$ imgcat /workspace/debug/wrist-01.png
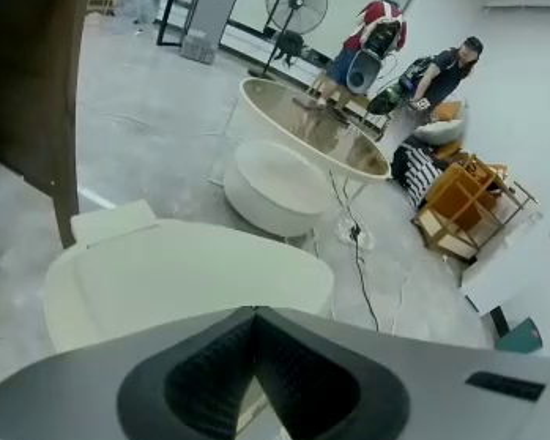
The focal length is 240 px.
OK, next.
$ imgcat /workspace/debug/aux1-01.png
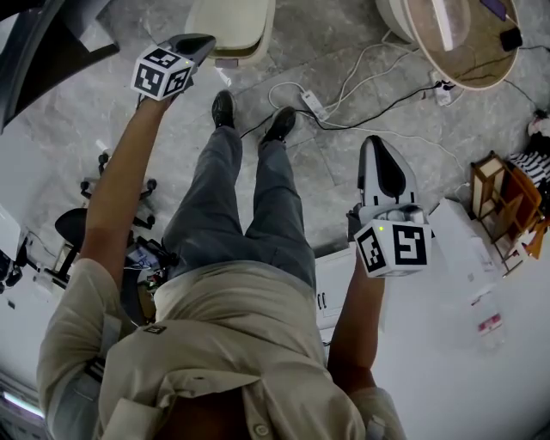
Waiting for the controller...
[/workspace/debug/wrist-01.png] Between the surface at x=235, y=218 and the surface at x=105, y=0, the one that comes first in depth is the surface at x=235, y=218.
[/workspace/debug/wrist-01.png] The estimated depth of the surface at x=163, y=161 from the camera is 93.8 centimeters.
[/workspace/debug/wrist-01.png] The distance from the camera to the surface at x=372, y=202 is 167.4 centimeters.
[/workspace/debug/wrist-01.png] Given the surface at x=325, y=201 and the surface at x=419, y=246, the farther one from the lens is the surface at x=419, y=246.
